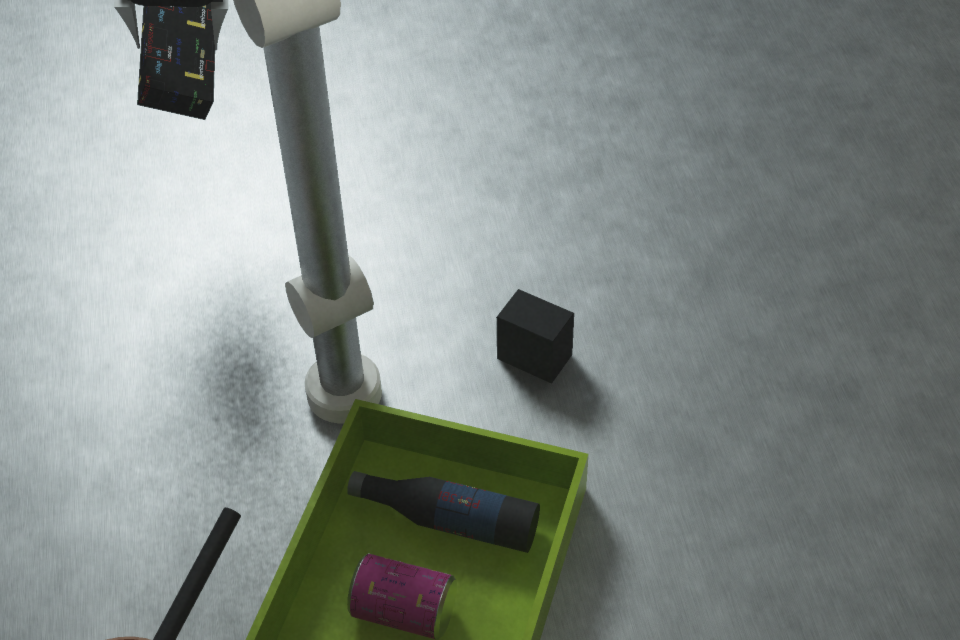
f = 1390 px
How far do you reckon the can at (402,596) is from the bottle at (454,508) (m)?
0.14 metres.
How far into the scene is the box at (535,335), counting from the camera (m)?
1.78 metres.
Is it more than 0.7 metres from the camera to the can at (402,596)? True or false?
True.
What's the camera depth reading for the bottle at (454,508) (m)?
1.64 metres.
